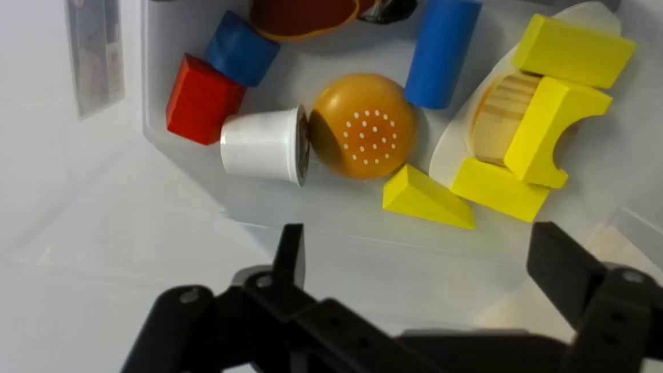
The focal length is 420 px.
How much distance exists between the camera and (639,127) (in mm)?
282

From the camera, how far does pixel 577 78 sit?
0.239 metres

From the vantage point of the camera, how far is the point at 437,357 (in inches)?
3.45

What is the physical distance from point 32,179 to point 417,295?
301mm

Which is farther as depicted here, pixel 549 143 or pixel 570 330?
pixel 570 330

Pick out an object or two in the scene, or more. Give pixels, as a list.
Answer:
- clear bin [327, 210]

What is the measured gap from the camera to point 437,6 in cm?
21.5

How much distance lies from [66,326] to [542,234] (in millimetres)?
384

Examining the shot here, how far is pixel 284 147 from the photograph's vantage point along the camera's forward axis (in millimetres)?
239

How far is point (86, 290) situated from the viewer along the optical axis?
0.346 metres

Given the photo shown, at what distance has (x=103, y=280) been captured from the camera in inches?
13.44

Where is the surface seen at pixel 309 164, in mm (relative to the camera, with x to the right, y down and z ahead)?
(-15, -15, 292)

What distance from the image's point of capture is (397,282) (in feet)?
1.133

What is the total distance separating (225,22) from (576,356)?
9.09 inches

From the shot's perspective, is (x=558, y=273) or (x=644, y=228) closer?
(x=558, y=273)

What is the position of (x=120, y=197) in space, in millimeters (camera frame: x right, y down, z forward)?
(-150, 8, 304)

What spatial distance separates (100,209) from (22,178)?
5.3 cm

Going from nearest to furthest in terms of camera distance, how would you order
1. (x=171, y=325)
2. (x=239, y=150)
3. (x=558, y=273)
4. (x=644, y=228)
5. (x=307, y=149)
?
(x=171, y=325) < (x=558, y=273) < (x=239, y=150) < (x=307, y=149) < (x=644, y=228)
